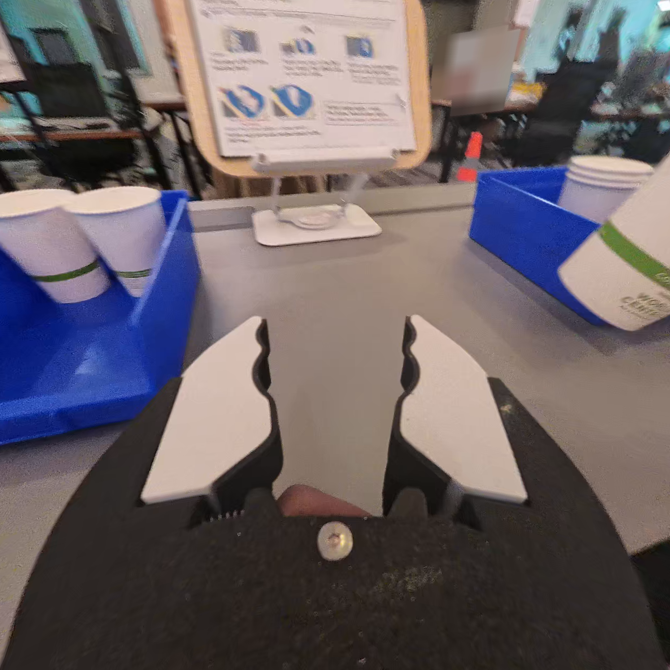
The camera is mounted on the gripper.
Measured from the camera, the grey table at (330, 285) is forty-one centimetres away.
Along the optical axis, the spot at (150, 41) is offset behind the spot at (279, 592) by three hundred sixty-five centimetres.
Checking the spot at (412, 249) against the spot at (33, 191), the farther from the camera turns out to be the spot at (412, 249).
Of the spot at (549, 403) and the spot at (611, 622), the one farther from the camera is the spot at (549, 403).
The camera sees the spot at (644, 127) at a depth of two hundred sixty-one centimetres.
